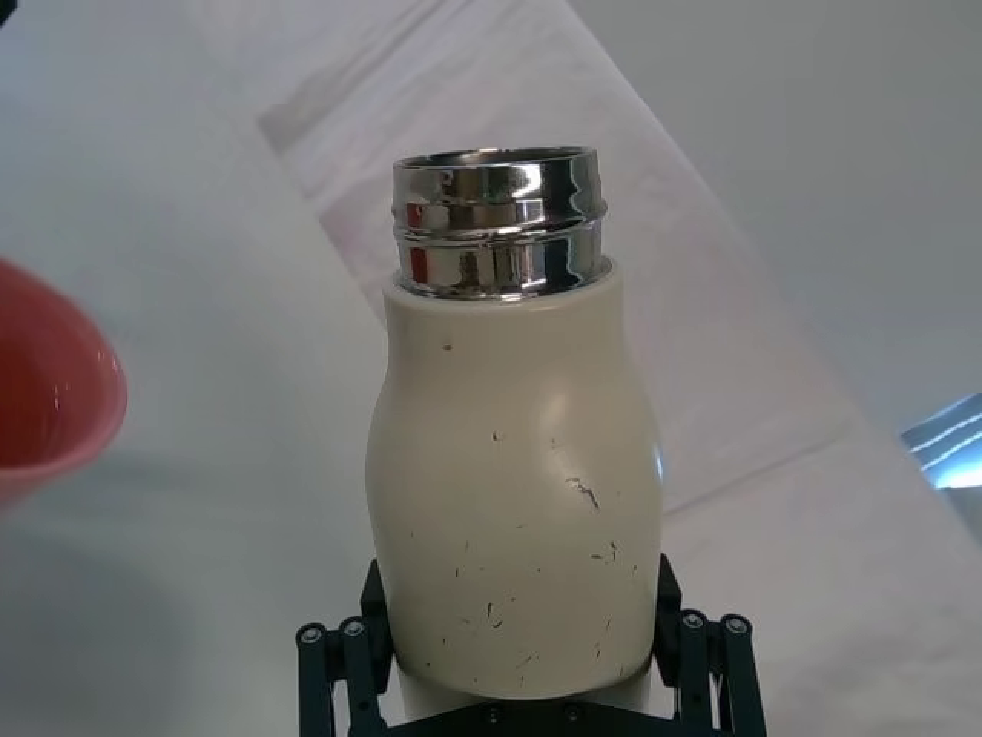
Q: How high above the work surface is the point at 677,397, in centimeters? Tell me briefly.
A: Its height is 17.7 cm.
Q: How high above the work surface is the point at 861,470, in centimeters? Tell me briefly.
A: It's 26.2 cm up.
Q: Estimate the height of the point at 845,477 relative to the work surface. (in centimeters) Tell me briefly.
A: Its height is 24.9 cm.
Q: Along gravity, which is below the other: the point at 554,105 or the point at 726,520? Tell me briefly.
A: It's the point at 726,520.
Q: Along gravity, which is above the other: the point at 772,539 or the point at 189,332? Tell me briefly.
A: The point at 772,539 is higher.
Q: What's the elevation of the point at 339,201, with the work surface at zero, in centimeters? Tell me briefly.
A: Its height is 1.7 cm.
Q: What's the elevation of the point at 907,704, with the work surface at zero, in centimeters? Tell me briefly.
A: Its height is 18.4 cm.
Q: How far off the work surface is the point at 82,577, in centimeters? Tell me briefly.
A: Its height is 0.0 cm.
